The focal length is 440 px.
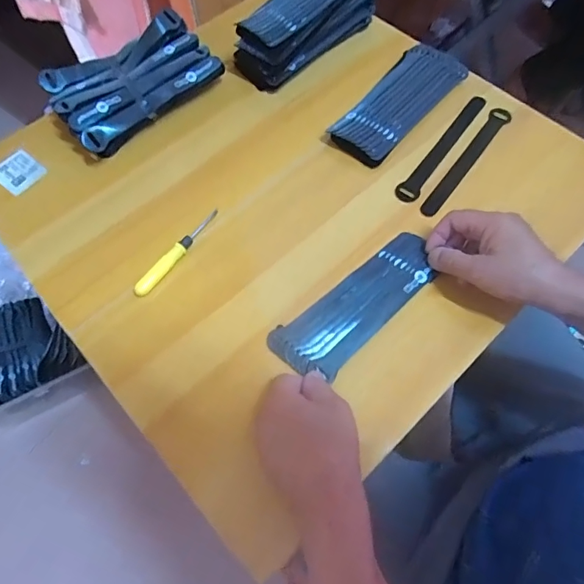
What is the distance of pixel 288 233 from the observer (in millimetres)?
498

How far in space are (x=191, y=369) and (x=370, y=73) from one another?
1.639 ft

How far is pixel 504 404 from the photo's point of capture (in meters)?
0.546

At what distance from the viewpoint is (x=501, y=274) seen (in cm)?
39.0

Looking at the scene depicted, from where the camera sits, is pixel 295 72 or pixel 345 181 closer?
pixel 345 181

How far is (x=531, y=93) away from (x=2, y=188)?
1.276m

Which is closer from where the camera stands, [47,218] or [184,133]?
[47,218]

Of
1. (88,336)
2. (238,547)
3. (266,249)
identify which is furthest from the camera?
(266,249)

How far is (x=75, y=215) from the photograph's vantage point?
0.510 m

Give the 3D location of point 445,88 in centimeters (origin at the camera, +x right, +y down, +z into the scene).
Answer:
(20.0, -26.5, 57.3)

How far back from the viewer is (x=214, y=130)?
56.8 cm

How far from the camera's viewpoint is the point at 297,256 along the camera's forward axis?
48.5 centimetres

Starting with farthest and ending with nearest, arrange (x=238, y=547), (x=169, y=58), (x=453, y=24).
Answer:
(x=453, y=24)
(x=169, y=58)
(x=238, y=547)

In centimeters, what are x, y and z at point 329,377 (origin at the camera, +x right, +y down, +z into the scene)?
(3.6, 8.3, 42.4)

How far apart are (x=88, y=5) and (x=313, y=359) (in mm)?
675

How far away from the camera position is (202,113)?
571 mm

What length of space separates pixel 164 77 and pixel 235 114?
94mm

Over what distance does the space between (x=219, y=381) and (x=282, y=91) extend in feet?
1.308

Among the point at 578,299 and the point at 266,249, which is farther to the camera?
the point at 266,249

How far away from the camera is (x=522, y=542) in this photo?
300mm

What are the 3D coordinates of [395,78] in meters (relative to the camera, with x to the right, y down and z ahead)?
(0.136, -0.279, 0.575)

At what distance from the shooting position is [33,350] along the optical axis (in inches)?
35.01

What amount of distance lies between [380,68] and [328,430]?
54.6 centimetres
